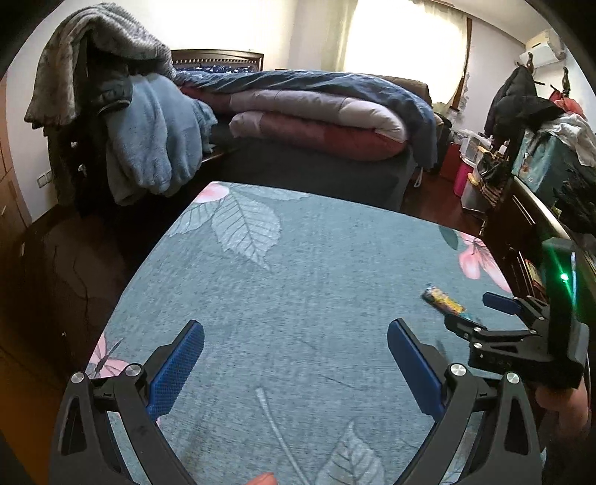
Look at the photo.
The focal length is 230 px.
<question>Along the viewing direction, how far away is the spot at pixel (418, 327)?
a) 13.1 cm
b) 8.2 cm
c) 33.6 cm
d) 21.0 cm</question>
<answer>d</answer>
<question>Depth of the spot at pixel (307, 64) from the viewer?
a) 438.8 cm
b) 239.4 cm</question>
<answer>b</answer>
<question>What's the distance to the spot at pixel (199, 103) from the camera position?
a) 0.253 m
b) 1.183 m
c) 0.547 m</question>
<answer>c</answer>
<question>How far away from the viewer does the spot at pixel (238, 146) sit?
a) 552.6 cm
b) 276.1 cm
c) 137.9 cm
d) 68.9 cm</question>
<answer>d</answer>
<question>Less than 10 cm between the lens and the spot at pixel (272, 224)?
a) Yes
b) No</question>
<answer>b</answer>
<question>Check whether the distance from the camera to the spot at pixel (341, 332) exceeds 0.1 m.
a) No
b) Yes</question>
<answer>b</answer>
